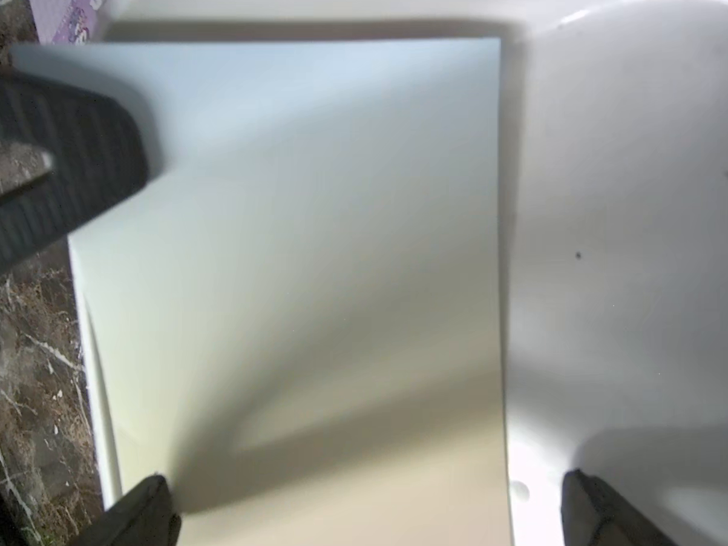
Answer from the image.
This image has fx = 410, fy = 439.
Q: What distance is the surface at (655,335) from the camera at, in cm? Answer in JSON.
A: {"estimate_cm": 8.8}
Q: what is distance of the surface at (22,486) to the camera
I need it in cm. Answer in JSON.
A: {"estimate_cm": 35.8}
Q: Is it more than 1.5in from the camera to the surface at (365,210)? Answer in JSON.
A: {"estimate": true}
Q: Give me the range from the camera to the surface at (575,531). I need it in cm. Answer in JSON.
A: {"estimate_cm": 9.0}
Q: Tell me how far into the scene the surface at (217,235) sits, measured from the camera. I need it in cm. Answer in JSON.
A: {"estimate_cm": 8.4}
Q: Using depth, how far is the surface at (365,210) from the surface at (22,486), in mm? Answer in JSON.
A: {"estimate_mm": 438}
